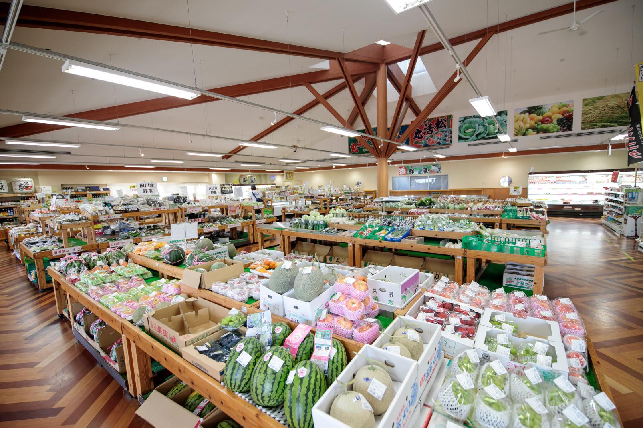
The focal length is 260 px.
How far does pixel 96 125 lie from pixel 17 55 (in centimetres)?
135

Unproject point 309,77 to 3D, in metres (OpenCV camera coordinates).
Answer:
(-0.40, -4.38, 8.31)

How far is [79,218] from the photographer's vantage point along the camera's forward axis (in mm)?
5812

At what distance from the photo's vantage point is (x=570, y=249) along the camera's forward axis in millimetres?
6809

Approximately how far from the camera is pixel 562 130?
9.69 m

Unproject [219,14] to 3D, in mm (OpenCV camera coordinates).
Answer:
(-1639, -3211, 4180)

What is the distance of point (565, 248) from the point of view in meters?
6.93

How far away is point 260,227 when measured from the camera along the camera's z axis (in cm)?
562

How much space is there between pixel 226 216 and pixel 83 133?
22.0 ft

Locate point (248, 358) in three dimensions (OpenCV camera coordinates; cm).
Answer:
(-37, 74, 133)

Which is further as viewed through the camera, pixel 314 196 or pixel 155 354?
pixel 314 196

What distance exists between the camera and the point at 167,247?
340 centimetres

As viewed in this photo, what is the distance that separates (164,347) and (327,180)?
1933 centimetres

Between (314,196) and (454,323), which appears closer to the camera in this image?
(454,323)

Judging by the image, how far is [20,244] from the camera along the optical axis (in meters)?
6.32

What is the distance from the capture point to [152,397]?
190 centimetres

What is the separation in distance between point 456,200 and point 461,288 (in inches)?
306

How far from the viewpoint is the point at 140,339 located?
1.94 m

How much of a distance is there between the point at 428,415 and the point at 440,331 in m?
0.41

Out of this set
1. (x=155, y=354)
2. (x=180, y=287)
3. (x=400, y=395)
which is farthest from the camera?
(x=180, y=287)

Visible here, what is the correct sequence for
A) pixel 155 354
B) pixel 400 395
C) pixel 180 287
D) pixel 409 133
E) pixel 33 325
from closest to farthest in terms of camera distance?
1. pixel 400 395
2. pixel 155 354
3. pixel 180 287
4. pixel 33 325
5. pixel 409 133

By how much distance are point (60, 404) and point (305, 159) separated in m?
16.6

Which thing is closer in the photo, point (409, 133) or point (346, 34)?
point (346, 34)
